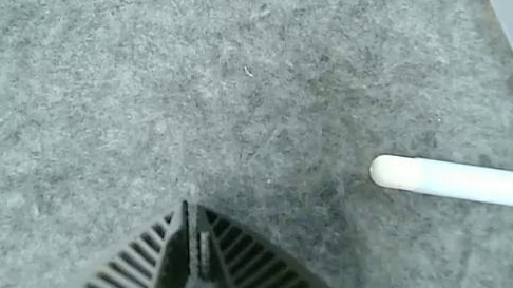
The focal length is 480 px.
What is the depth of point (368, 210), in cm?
16.6
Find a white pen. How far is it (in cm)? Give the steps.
Position in the image: (467, 185)
Endpoints: (466, 199), (472, 166)
Apparent span = √((472 - 466)² + (199 - 166)²) = 34 px
Physical span ≈ 1.2 cm
Distance = focal length × physical span / apparent span = 480 × 1.2 / 34 = 16.9 cm
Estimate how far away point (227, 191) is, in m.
0.164
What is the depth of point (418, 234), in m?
0.165
